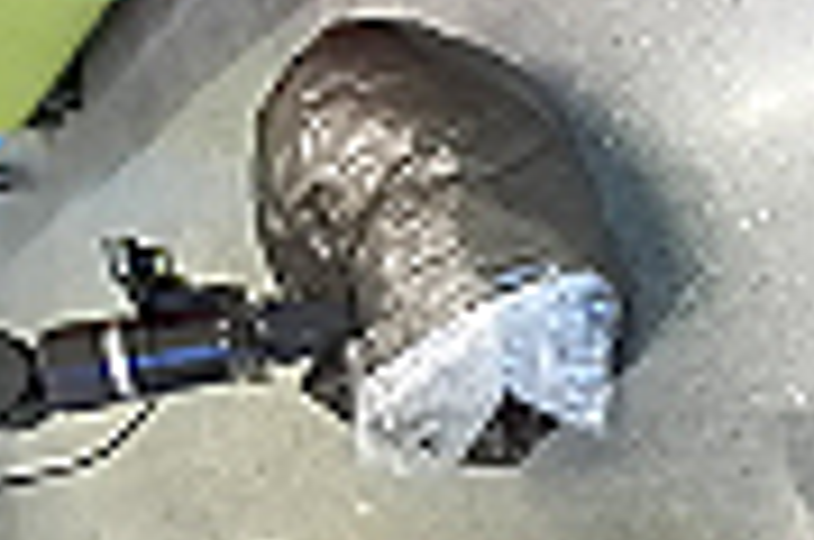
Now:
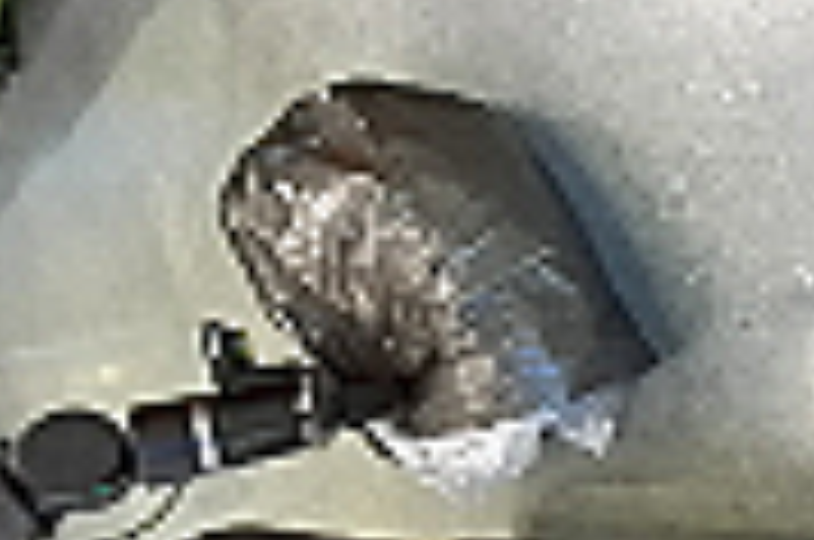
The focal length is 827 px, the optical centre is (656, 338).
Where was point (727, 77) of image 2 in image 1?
[742, 205]
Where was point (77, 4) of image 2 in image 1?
[147, 62]
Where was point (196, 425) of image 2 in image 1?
moved
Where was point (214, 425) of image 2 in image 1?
moved
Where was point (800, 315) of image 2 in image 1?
[787, 433]
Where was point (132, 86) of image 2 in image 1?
[183, 141]
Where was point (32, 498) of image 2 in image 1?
moved
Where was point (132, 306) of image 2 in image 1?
hidden
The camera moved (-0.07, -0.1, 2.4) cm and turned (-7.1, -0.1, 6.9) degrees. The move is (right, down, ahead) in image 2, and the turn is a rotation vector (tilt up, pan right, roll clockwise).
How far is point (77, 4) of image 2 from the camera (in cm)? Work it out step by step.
In image 1: (147, 62)
Lens distortion: small
With the camera's turn undone = (147, 62) rotated by (7.1, 0.1, -6.9) degrees = (88, 11)
Parallax in x = 88 - 77 = 11 px
Pixels from centre = 88 - 656 = -568 px
Depth = (focal length · move right - pixels from centre · move ahead) / parallax = (827 · (-0.07) - (-568) · 2.4) / 11 = (-57.89 - (-1363.2)) / 11 = 1305.31 / 11 = 118.7 cm
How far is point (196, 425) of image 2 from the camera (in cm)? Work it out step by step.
In image 1: it moved, so can't triangulate
Depth by eye ≈ 55.6 cm
